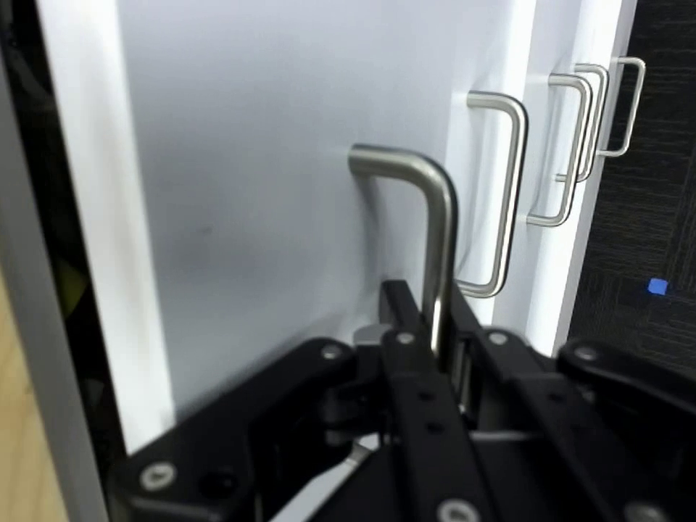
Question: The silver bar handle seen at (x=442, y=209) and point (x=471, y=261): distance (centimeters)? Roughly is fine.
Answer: 19 cm

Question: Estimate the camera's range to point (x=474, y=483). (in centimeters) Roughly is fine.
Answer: 7 cm

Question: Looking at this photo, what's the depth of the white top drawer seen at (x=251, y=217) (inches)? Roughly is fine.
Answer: 5 in

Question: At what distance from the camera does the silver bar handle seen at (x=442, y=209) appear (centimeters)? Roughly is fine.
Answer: 13 cm

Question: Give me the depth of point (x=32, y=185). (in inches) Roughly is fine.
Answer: 4 in

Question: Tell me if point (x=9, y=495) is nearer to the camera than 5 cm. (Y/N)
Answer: N

